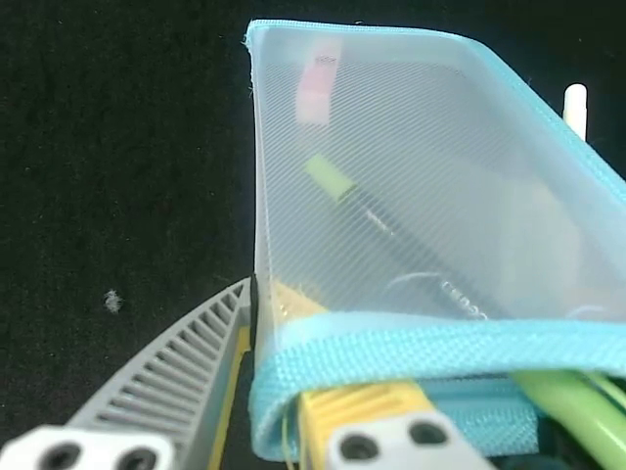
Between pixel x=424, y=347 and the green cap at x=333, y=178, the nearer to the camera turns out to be pixel x=424, y=347.
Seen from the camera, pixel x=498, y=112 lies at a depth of 22 cm.
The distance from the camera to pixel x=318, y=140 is 22 cm.
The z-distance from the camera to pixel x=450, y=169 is 21 cm.
